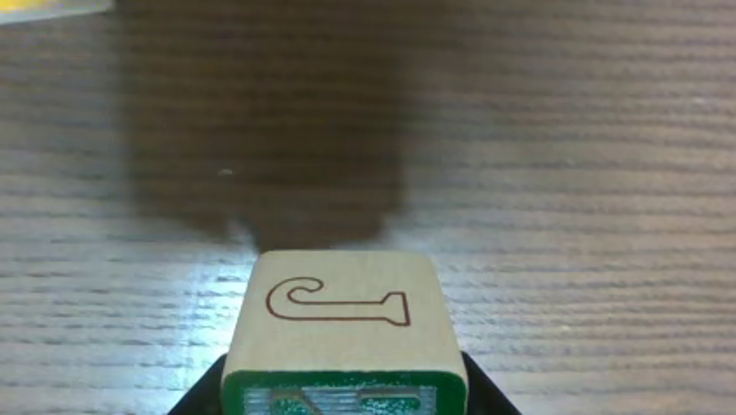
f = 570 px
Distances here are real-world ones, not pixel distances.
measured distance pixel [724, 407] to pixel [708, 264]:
4.3cm
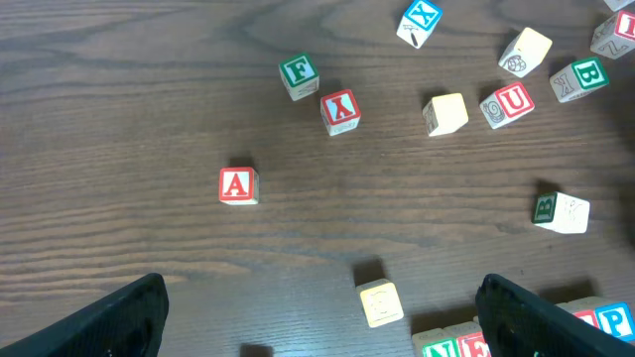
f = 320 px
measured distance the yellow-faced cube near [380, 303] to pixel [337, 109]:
17.7cm
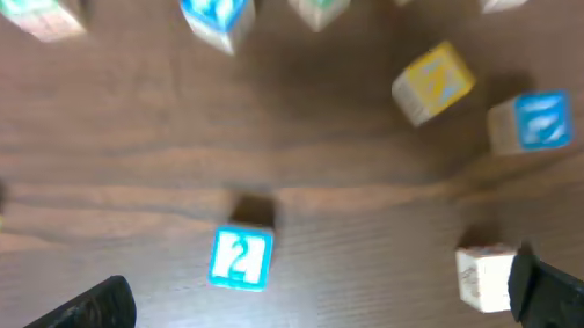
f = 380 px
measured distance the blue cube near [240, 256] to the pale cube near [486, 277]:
13.5cm
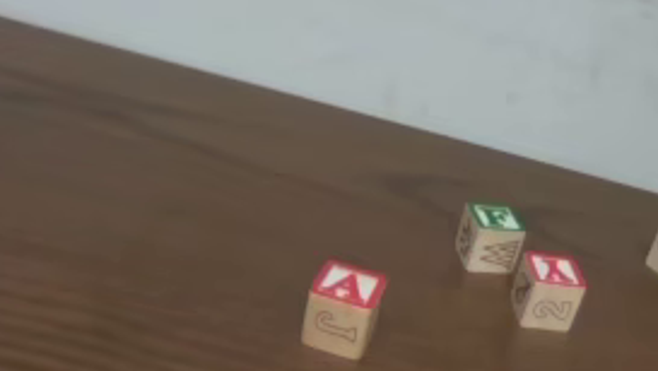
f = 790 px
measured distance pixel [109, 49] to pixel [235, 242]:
26.5cm
